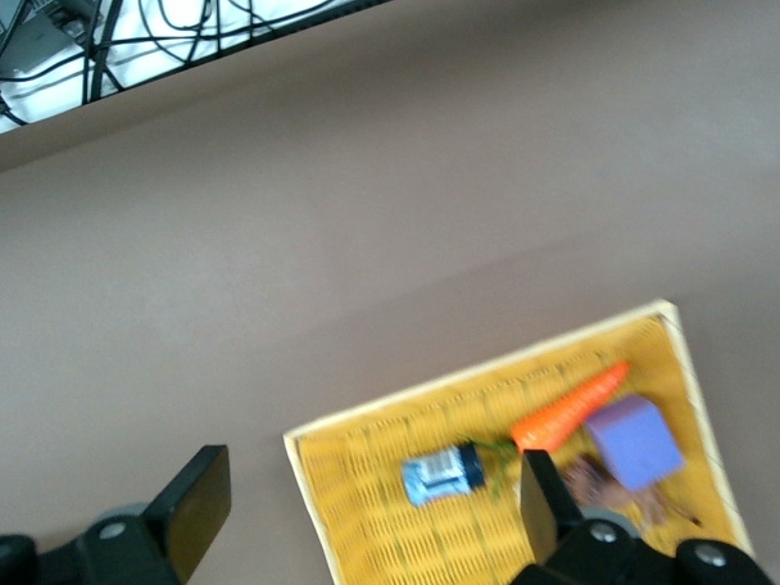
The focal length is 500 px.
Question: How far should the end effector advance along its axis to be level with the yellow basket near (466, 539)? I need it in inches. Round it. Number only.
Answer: 13

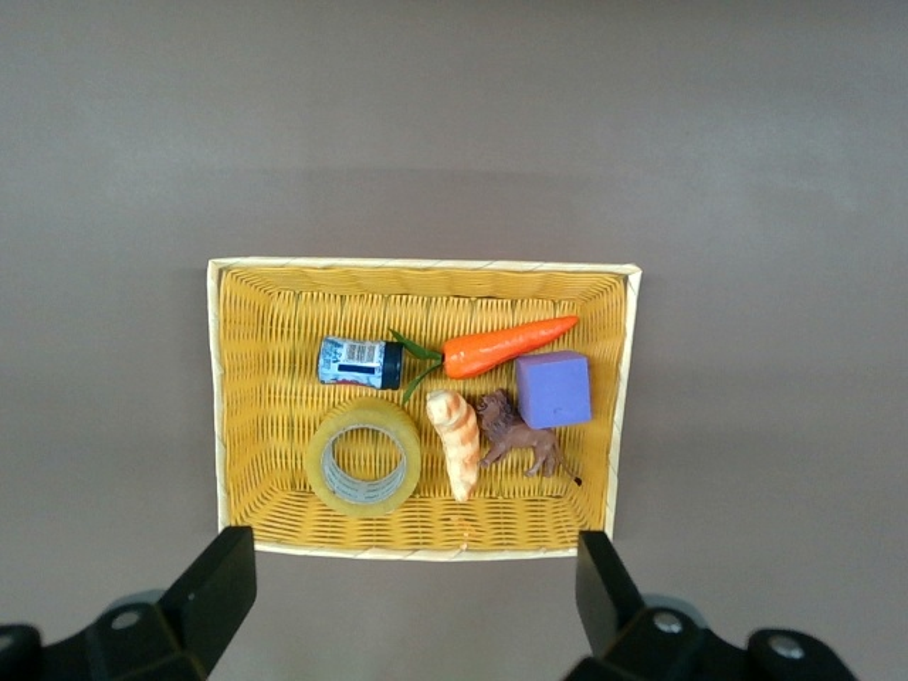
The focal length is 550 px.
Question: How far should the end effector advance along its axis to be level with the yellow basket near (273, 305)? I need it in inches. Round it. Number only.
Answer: 15

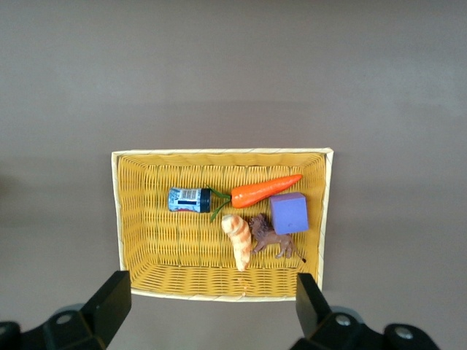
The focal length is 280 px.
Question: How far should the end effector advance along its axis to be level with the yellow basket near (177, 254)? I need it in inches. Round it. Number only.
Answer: 16

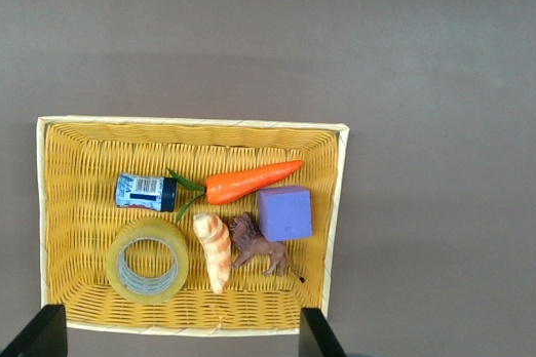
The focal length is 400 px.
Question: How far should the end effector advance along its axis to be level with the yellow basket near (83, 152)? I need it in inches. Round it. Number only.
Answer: 15

